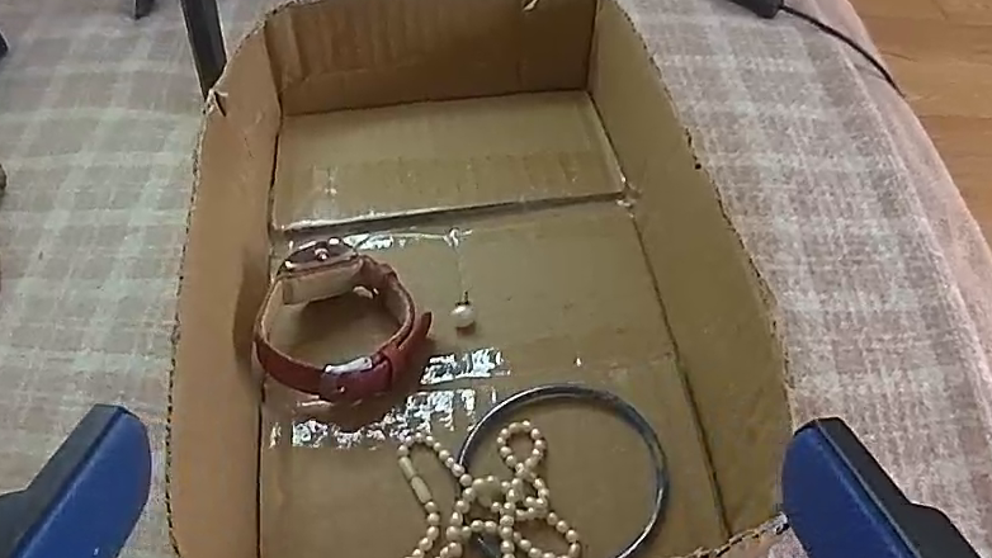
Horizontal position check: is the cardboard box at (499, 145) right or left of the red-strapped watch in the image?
right
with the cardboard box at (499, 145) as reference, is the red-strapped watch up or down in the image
down
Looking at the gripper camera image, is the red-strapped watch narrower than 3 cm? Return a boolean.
false
